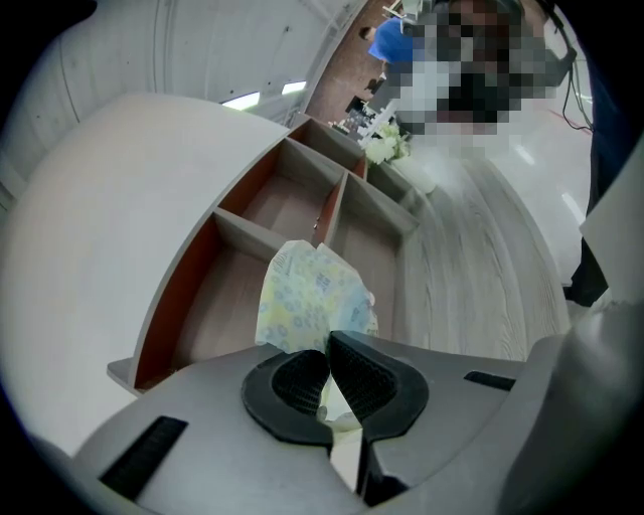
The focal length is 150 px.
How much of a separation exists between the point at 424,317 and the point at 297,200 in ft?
1.695

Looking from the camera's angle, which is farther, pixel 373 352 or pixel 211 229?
pixel 211 229

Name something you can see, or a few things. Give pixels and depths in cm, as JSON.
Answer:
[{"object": "pack", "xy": [312, 299], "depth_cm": 10.3}]

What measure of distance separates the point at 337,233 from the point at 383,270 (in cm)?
21.4

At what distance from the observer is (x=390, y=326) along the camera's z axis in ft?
1.467

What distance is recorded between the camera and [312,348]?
0.088 metres

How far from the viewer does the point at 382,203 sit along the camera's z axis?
1.593 ft

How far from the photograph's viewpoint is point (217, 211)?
0.218m

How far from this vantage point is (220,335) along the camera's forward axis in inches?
10.17

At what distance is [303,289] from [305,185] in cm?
48.2

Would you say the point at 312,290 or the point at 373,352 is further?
the point at 312,290

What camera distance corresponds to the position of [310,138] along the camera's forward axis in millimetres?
557

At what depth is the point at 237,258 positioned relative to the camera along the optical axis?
0.332 m

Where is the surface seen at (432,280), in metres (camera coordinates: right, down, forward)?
(0.313, 0.070, 0.389)

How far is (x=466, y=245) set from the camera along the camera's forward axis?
1.051 feet

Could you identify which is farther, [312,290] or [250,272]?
[250,272]

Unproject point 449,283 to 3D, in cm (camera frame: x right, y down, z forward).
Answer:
(33.0, 7.2, 33.5)

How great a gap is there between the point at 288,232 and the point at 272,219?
0.194 ft
